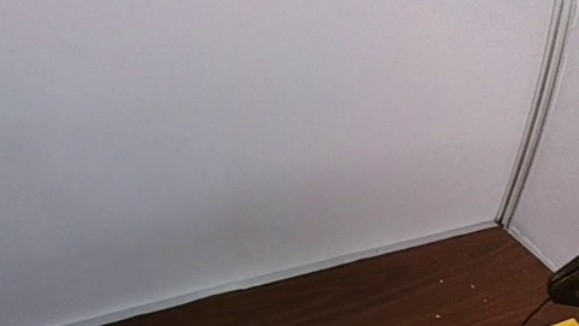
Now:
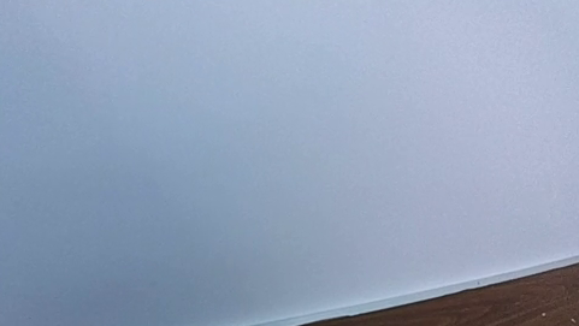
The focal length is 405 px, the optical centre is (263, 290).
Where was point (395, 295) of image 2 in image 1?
[289, 267]
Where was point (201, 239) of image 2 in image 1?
[92, 226]
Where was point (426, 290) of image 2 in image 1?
[321, 261]
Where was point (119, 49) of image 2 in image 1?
[2, 54]
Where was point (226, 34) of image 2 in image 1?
[101, 31]
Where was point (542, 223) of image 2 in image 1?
[442, 191]
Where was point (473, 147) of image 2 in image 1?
[361, 121]
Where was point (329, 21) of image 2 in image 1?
[203, 9]
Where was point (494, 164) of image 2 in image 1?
[384, 136]
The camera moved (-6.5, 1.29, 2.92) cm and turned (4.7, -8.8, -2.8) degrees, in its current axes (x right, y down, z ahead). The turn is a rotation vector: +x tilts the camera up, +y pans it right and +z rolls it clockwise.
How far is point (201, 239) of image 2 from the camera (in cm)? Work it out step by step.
Match in image 1: (92, 226)
Lens distortion: too large to triangulate
Depth ≈ 50.4 cm
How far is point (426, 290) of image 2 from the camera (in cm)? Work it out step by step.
Match in image 1: (321, 261)
Lens distortion: too large to triangulate
Depth ≈ 62.5 cm
